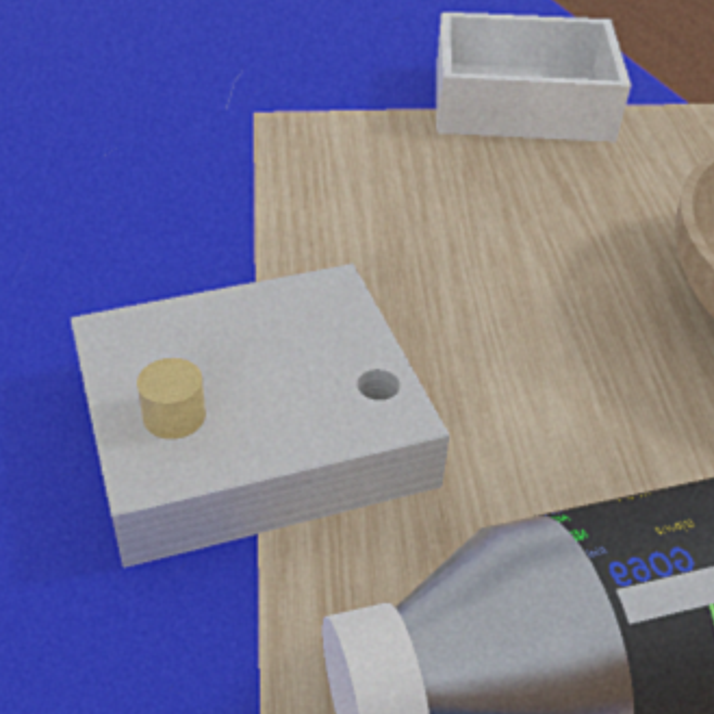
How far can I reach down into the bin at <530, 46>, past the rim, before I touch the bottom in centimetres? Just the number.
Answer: 2.2
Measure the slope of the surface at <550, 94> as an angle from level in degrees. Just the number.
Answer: 89
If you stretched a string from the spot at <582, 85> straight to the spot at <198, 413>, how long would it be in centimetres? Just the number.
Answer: 22.4
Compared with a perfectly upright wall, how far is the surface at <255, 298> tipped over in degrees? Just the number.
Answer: 90
